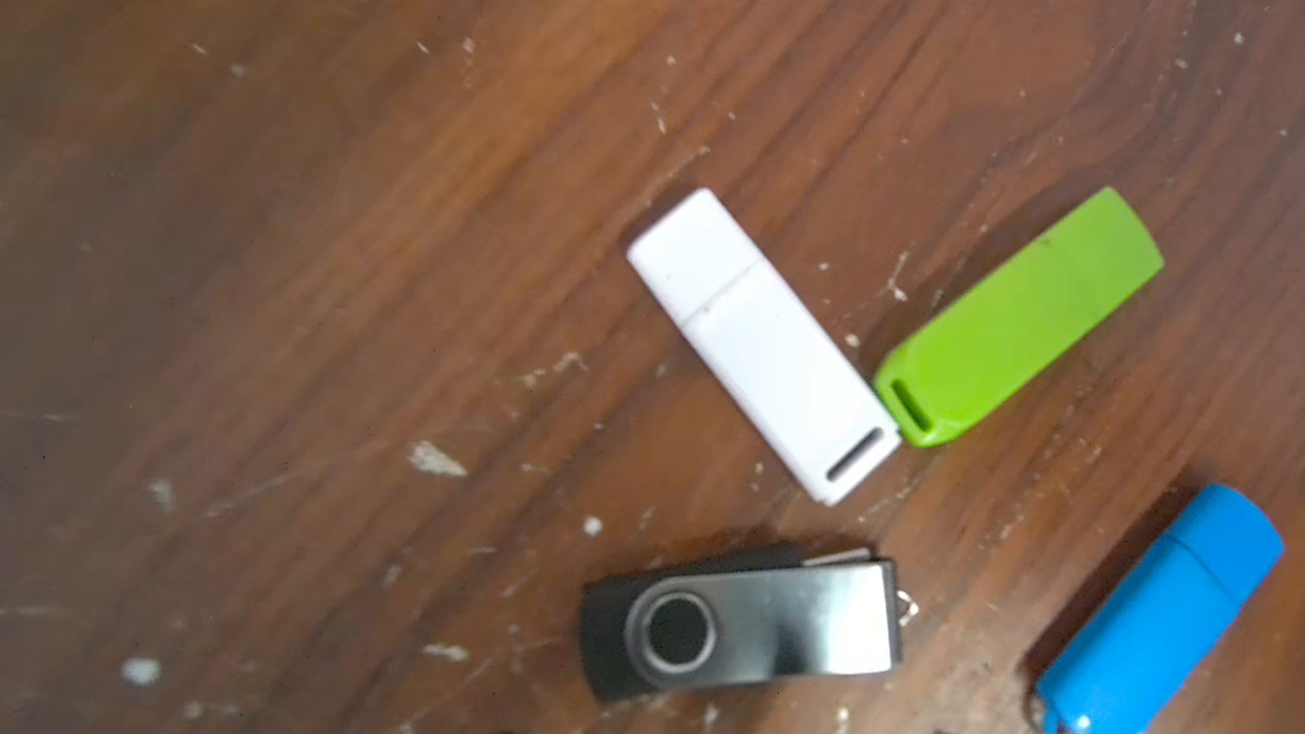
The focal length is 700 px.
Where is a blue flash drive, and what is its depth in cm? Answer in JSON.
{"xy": [1174, 604], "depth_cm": 12.6}
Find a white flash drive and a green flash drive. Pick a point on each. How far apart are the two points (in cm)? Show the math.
White flash drive: at (746, 324), depth ≈ 12.3 cm
Green flash drive: at (1082, 267), depth ≈ 13.1 cm
Difference across the image ≈ 6.3 cm
Depth difference = 13.1 - 12.3 = 0.8 cm
Distance = √(difference across the image² + depth difference²) = √(6.3² + 0.8²) = 6.4 cm
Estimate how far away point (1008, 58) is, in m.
0.14
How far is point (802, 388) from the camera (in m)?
0.12
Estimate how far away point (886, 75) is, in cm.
13.9
